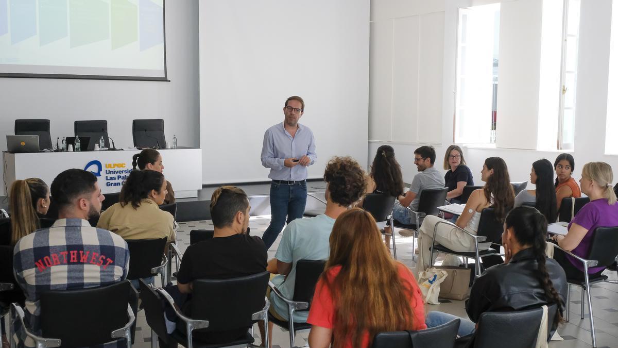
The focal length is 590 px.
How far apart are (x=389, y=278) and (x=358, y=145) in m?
9.37

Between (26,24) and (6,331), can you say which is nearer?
(6,331)

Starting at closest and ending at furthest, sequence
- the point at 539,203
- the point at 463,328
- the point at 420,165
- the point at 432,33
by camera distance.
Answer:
the point at 463,328 → the point at 539,203 → the point at 420,165 → the point at 432,33

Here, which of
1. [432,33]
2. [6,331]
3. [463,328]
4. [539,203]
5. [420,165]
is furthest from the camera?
[432,33]

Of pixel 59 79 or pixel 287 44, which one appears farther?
pixel 287 44

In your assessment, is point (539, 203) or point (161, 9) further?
point (161, 9)

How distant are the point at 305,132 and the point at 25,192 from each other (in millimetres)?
2866

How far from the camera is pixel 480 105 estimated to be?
982 centimetres

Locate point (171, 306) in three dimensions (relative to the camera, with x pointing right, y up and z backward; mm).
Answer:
(-636, -611, -2703)

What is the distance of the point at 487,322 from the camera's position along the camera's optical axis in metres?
2.18

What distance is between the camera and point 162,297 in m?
2.70

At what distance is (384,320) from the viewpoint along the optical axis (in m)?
1.92

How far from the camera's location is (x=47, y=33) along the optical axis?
28.1 ft

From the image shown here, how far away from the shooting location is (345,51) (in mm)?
10898

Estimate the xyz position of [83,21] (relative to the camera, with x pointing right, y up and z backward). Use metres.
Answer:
(-3.37, 2.27, -8.73)

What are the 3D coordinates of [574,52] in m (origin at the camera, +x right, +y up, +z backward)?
(3.71, 1.69, -8.16)

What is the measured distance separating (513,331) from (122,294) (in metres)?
1.60

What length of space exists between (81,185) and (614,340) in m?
3.41

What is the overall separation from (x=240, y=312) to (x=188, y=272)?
296mm

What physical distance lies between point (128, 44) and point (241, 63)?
6.07 ft

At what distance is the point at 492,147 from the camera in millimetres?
9312

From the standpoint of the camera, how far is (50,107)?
8.73 m

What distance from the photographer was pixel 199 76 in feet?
31.7
